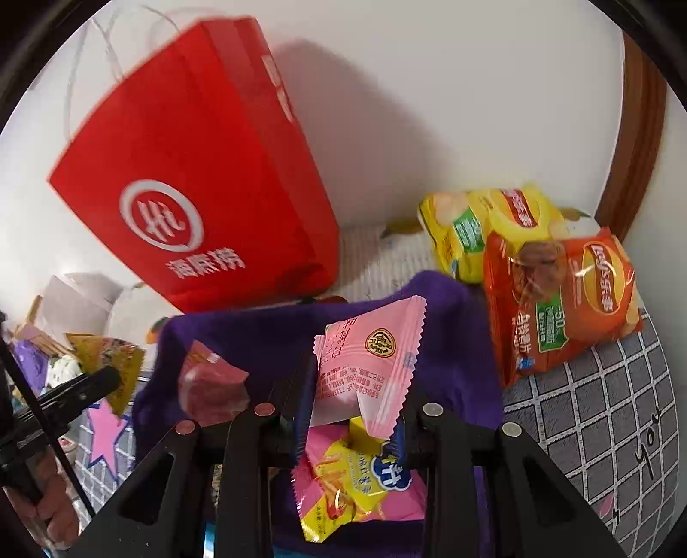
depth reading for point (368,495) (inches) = 4.7
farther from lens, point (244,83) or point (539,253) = point (539,253)
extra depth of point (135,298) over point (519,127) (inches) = 6.6
